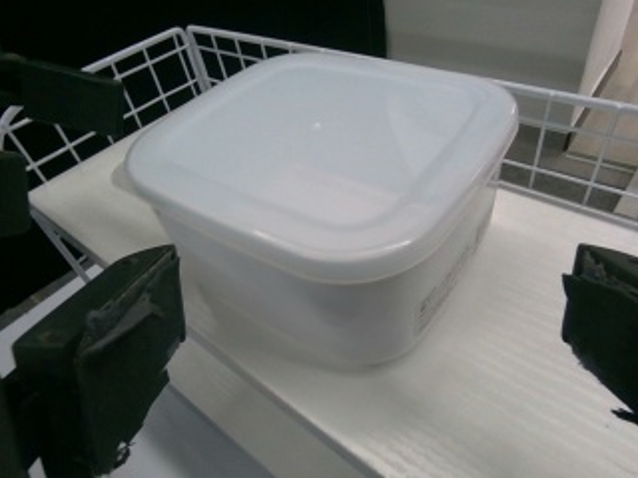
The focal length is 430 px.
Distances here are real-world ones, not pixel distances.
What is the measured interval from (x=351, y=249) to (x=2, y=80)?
154 millimetres

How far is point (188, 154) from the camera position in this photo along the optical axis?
158mm

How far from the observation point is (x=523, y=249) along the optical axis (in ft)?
0.61

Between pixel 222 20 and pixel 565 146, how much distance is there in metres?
1.26

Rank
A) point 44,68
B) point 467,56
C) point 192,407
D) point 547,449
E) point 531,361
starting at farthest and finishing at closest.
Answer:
1. point 467,56
2. point 192,407
3. point 44,68
4. point 531,361
5. point 547,449

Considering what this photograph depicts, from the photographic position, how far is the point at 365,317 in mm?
133

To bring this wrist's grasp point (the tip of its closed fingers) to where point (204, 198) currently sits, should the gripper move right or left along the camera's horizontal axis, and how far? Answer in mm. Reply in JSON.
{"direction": "left", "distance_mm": 49}

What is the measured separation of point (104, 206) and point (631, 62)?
7.551ft

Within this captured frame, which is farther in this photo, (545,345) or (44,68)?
(44,68)

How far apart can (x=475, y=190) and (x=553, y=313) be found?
0.225 ft

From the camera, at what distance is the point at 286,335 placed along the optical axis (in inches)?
6.68

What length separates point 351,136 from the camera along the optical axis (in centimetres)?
15.4

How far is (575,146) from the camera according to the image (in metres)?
1.54

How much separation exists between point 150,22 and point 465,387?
1069mm

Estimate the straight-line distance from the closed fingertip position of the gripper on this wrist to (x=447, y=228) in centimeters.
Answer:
2.6

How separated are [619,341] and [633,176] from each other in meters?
1.65

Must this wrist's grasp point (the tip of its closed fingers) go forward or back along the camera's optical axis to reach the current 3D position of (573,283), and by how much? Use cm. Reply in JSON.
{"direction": "back", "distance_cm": 2.5}

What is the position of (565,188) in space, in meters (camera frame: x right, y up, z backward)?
(0.858, 0.177, -1.470)

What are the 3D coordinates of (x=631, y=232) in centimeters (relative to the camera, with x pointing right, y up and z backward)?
(13.6, 0.3, -18.2)

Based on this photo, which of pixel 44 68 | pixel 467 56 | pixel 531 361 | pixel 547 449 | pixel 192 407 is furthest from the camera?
pixel 467 56

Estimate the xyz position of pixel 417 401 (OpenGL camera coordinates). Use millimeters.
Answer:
(34, -55, -146)

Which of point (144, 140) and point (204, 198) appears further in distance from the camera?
point (144, 140)

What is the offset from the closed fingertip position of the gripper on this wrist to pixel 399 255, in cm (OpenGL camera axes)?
(0.7, 0.2, 0.1)

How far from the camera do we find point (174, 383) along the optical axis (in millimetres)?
377

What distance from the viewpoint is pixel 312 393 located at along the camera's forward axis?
0.15m

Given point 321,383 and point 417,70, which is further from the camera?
point 417,70

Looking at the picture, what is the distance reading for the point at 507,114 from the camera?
5.86 inches
